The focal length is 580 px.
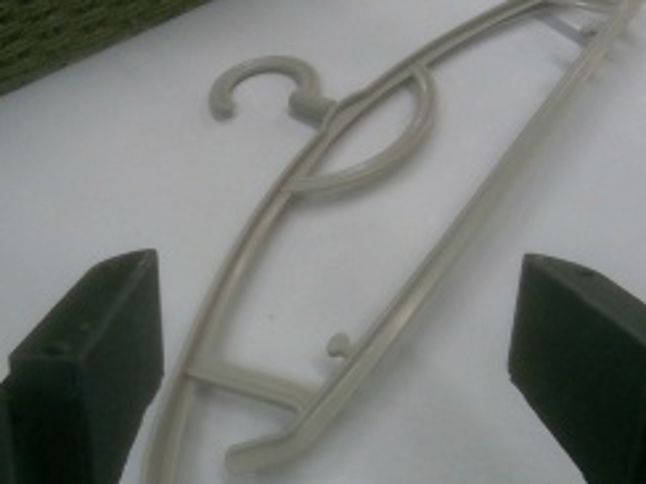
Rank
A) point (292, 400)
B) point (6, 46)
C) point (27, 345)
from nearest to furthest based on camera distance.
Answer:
point (27, 345) → point (292, 400) → point (6, 46)

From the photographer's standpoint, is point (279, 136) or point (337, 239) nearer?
point (337, 239)

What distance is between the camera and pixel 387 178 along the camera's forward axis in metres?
0.297

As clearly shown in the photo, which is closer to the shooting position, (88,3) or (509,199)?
(509,199)

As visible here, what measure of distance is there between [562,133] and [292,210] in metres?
0.146

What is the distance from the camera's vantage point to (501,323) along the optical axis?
24.2cm

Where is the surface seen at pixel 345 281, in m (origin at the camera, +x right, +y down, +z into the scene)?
(0.010, 0.018, 0.260)

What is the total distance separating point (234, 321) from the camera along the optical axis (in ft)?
0.823

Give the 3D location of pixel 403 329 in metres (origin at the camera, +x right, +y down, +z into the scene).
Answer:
(0.032, 0.036, 0.237)

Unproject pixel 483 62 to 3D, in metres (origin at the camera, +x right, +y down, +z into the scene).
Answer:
(0.094, -0.107, 0.348)

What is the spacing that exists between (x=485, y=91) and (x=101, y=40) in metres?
0.253

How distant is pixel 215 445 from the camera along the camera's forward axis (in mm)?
217

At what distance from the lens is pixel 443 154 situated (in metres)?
0.304

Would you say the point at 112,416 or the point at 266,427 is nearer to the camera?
the point at 112,416

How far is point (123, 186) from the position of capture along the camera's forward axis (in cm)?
30.7

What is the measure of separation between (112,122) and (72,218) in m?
0.075

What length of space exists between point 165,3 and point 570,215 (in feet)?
0.981

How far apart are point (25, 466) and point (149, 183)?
0.254 metres

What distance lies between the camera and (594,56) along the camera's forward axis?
1.094ft

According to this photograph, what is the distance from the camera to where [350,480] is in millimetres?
207

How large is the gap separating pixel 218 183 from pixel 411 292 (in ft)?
0.394

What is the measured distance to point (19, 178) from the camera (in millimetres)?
317

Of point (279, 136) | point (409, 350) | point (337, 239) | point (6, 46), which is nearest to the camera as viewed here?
point (409, 350)
